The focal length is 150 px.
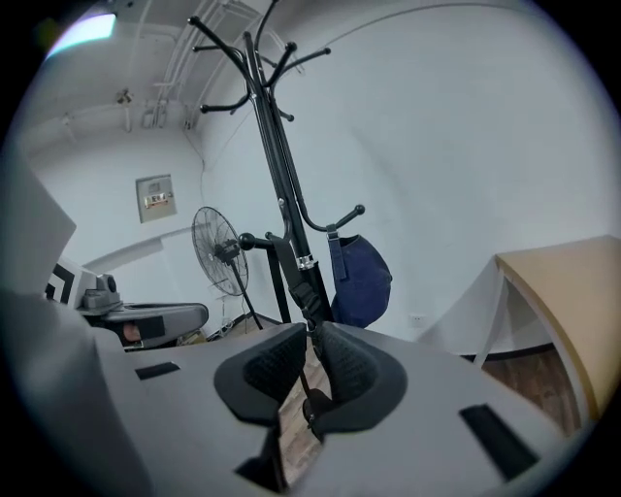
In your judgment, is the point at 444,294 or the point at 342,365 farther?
the point at 444,294

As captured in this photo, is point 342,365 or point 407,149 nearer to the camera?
point 342,365

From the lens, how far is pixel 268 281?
1595 mm

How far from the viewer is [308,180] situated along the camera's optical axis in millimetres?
875

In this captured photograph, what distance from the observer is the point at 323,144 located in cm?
74.5

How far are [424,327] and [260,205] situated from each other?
1.538m

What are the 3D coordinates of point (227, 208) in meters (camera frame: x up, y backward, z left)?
(0.495, -1.609, 1.029)

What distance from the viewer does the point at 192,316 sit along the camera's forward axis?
0.406ft

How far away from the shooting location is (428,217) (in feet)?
1.907

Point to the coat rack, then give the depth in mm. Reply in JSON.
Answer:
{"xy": [271, 146], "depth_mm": 248}

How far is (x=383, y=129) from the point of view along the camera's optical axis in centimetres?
56.3

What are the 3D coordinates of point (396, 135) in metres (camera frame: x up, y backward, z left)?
(0.543, -0.544, -0.400)

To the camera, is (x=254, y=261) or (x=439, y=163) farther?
(x=254, y=261)

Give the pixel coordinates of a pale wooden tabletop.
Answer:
(567, 282)

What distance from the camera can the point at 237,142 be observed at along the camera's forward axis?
1206 mm

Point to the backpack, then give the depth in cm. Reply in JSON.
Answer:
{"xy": [359, 279], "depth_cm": 25.0}

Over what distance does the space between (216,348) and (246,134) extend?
163.3 centimetres

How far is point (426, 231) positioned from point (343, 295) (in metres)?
0.621

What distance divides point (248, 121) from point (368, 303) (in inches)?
65.07

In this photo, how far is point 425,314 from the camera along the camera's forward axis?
0.698 metres
